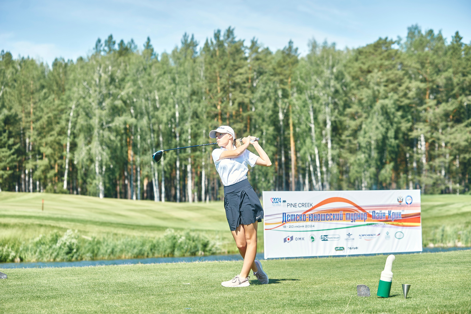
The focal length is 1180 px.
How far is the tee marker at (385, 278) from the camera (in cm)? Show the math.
Opposite edges: (390, 254), (382, 297)
Physical size across the view ≈ 36.6 cm
Size in pixels = √((390 − 382)² + (297 − 254)²) = 44 px
Depth = focal length × physical size ÷ size in pixels = 1180 × 36.6 ÷ 44 = 981.5 cm
